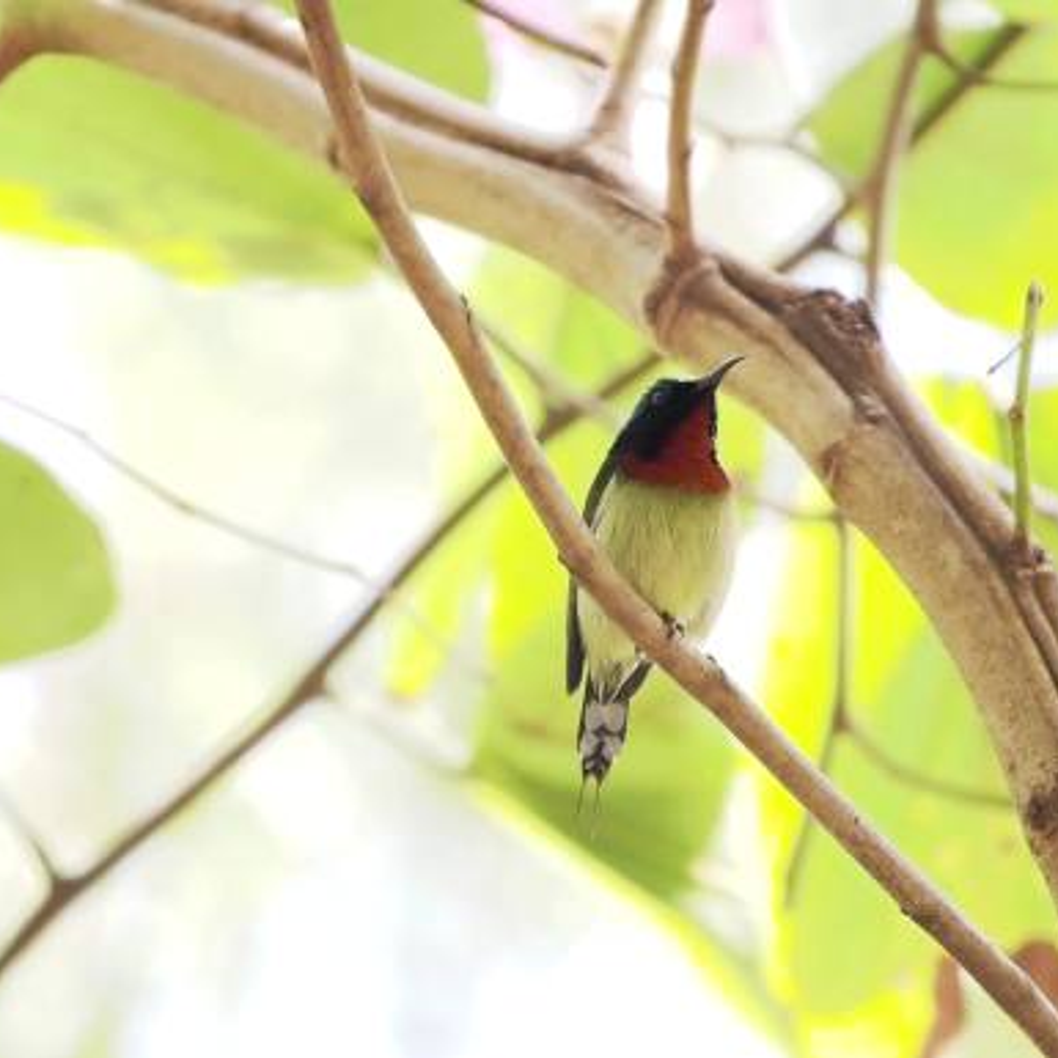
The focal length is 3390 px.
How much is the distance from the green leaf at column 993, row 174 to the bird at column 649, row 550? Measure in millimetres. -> 138 mm.
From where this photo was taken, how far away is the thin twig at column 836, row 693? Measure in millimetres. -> 755 mm.
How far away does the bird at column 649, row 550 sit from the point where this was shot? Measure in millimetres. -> 768 mm.
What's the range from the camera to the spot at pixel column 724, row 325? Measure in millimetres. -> 634 mm.
